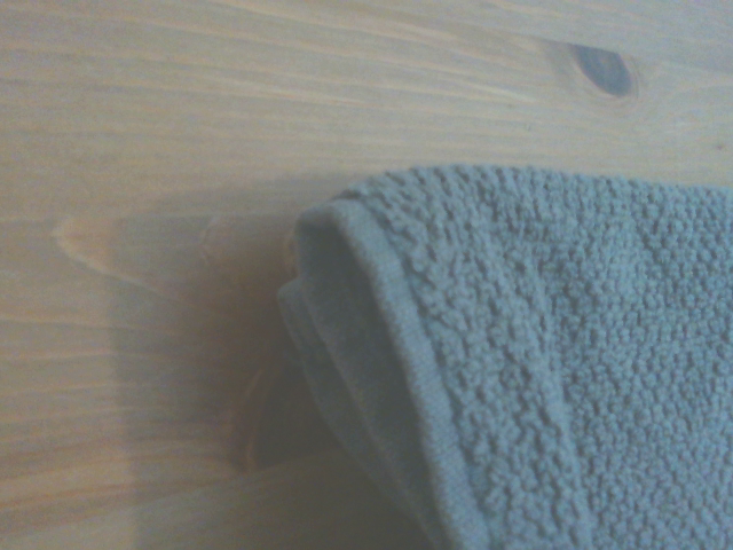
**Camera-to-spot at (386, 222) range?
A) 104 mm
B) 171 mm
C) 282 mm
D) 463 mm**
A

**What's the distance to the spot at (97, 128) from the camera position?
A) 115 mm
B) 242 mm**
A

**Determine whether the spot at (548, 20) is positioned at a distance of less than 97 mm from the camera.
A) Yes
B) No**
B

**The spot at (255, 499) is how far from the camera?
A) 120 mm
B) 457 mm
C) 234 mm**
A

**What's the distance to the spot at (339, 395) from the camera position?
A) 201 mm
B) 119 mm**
B

